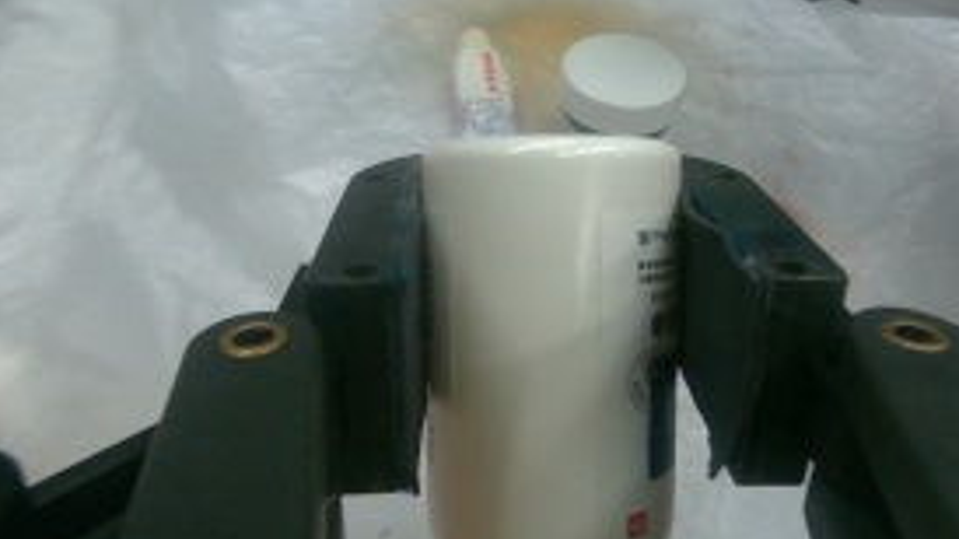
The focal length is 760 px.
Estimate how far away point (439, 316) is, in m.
0.09
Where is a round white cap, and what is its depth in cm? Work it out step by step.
Location: (624, 71)
Opposite edges: (565, 85), (684, 85)
Span in pixels = 684 - 565 = 119 px
Real span ~ 3.8 cm
Distance from the camera = focal length * real span / span in pixels = 760 * 3.8 / 119 = 24.3 cm
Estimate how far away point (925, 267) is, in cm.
26.7
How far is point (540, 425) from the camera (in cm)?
9.1
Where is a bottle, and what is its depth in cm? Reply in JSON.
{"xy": [547, 204], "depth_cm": 8.7}
